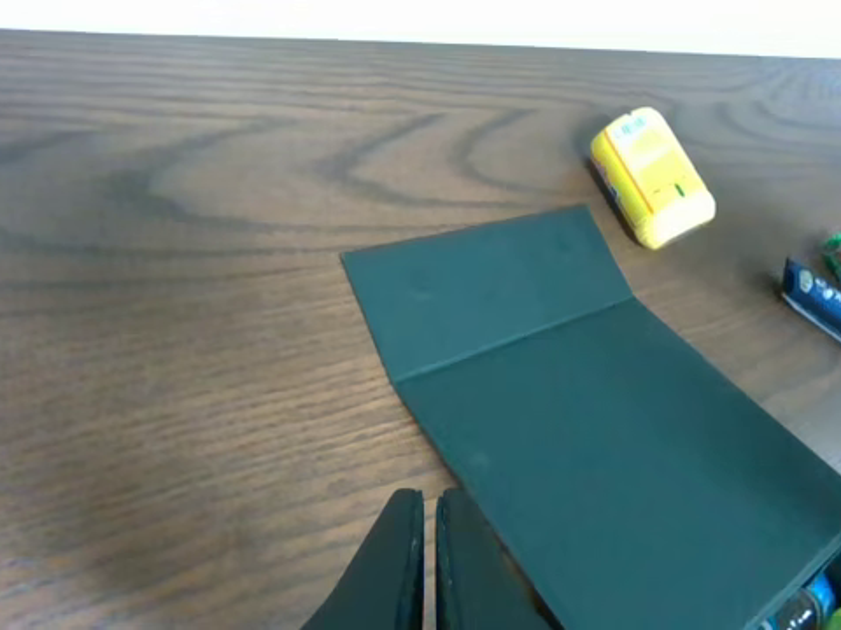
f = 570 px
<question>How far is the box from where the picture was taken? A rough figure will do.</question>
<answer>Approximately 307 millimetres</answer>
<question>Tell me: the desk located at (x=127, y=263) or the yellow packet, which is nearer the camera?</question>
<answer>The desk</answer>
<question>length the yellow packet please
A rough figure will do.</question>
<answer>Approximately 96 millimetres</answer>
